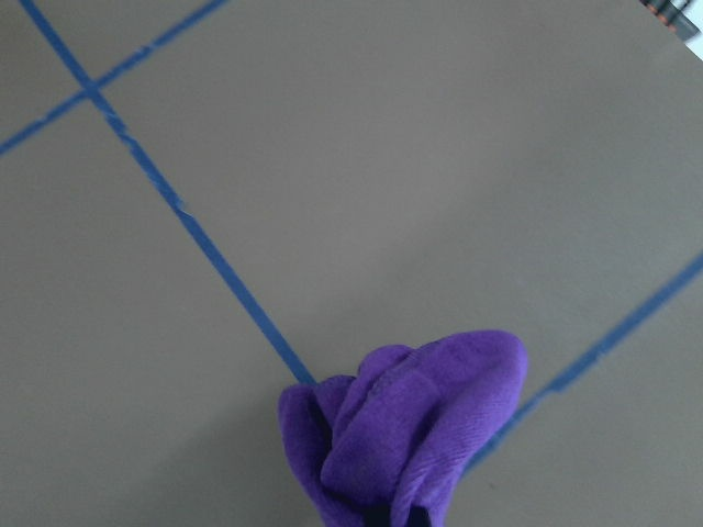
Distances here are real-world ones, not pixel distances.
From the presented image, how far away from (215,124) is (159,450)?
0.244 metres

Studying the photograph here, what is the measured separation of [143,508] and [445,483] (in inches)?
10.42

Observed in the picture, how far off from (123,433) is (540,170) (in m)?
0.356

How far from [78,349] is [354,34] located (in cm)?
32.2

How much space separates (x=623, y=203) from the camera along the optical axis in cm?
37.9

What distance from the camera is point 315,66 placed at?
410 millimetres

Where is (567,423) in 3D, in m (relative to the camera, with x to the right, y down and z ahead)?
(0.145, 0.109, 0.344)

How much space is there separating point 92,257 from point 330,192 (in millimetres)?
183

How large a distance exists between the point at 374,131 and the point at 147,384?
25.0cm

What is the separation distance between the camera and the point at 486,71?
406mm

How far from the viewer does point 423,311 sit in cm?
36.3

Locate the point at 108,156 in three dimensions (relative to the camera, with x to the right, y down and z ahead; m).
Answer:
(-0.190, -0.082, 0.395)

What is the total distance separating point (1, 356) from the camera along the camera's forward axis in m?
0.361

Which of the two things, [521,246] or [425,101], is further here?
[425,101]

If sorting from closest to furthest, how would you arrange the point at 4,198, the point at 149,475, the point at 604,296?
1. the point at 149,475
2. the point at 604,296
3. the point at 4,198

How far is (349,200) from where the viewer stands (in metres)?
0.383

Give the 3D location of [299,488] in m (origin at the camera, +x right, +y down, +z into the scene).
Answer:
(-0.036, 0.151, 0.338)

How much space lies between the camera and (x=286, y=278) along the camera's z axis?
1.215 feet

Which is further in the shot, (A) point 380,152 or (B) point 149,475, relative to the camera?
(A) point 380,152

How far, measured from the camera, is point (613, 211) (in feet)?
1.240

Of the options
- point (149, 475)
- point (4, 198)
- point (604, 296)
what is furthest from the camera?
point (4, 198)

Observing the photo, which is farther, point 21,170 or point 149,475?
point 21,170

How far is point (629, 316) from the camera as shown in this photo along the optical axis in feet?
1.179
